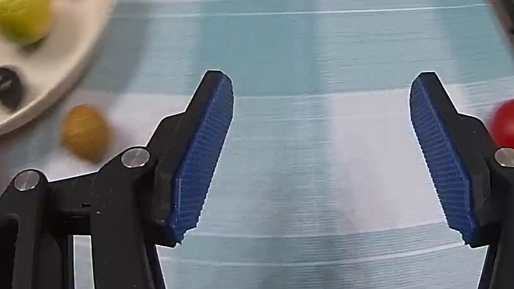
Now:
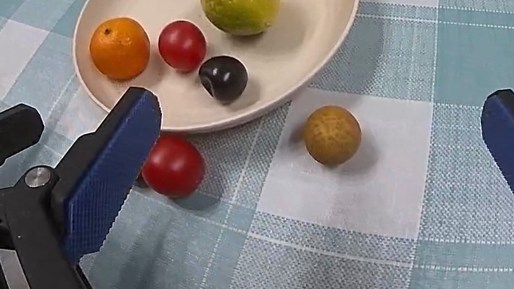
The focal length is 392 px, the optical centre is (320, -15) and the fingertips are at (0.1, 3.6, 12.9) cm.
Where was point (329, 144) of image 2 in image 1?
[77, 142]
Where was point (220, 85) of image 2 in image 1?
[2, 93]
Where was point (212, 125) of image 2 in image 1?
out of view
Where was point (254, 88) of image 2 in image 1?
[33, 94]
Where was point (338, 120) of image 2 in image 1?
[81, 118]
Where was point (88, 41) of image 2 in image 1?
out of view
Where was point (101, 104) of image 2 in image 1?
out of view
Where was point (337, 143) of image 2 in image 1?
[83, 140]
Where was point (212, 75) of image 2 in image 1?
out of view
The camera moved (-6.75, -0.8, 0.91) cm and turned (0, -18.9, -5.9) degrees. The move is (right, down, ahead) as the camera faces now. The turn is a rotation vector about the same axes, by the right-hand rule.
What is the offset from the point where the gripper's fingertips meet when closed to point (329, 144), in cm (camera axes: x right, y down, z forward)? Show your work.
Match in image 1: (77, 142)
Lens distortion: too large to triangulate
Estimated depth ≈ 16.3 cm
Right of the camera ≈ 0.4 cm
Down from the camera ≈ 7.0 cm
From the fingertips = (right, down, depth) − fingertips = (0.4, 7.0, 16.3) − (0.1, 3.6, 12.9) = (0.3, 3.4, 3.4) cm
Between the fingers? no
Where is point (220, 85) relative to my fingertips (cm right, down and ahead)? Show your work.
Match in image 1: (2, 93)
Lens distortion: too large to triangulate
Estimated depth ≈ 19.5 cm
Right of the camera ≈ -5.2 cm
Down from the camera ≈ 5.2 cm
From the fingertips = (right, down, depth) − fingertips = (-5.2, 5.2, 19.5) − (0.1, 3.6, 12.9) = (-5.3, 1.6, 6.6) cm
Between the fingers? no
